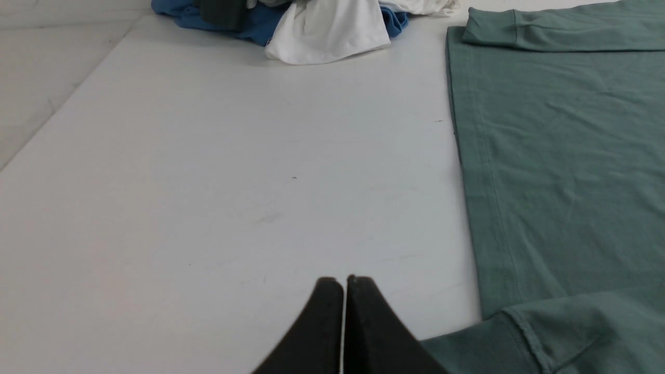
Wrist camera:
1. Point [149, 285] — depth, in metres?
about 0.296 m
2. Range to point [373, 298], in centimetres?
about 10.1 cm
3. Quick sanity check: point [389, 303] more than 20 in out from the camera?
no
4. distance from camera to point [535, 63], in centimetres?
about 49.1 cm
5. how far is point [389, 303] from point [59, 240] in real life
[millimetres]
about 239 mm
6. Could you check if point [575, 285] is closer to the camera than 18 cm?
no
